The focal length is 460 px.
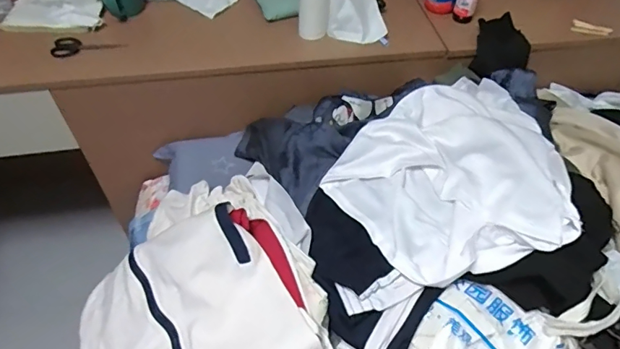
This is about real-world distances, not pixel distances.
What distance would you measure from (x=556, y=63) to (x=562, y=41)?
6.0 centimetres

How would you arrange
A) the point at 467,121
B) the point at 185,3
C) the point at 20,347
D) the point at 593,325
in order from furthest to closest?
the point at 20,347 > the point at 185,3 > the point at 467,121 > the point at 593,325

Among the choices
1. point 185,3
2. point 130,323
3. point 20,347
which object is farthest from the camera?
point 20,347

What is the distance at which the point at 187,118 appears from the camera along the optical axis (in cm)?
109.9

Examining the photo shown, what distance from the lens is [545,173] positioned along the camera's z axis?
68.2 centimetres

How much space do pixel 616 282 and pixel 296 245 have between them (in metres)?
0.442

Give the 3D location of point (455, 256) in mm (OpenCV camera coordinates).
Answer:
(199, 113, 622)

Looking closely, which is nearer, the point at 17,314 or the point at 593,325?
the point at 593,325

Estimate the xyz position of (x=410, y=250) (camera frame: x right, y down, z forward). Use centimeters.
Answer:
(14.2, 10.7, 63.9)

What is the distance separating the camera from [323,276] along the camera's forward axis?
2.168 feet

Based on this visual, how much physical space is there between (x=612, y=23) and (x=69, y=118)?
4.027 ft

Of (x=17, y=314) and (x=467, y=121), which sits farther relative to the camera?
(x=17, y=314)

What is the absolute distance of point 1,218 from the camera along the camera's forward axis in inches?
57.91

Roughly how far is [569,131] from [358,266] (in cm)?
54.4

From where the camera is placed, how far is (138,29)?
99.7 centimetres

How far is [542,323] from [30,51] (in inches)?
39.80

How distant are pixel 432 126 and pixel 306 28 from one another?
0.359 metres

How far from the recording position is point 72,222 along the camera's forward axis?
1.506 m

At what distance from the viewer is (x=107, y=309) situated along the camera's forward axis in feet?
2.501

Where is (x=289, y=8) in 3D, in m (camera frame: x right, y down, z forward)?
(-0.045, -0.367, 1.017)

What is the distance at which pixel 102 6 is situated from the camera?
994 millimetres

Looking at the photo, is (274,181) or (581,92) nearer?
(274,181)

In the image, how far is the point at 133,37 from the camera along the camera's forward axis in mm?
978
